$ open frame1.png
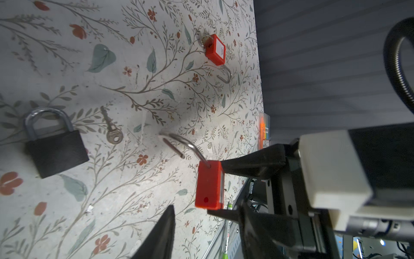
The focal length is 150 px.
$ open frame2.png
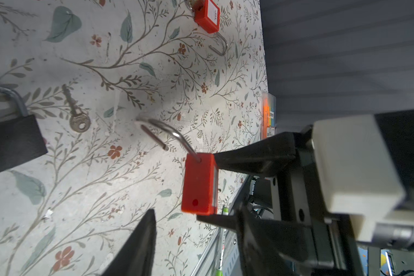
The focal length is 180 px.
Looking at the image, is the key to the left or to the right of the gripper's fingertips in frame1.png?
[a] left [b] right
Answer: a
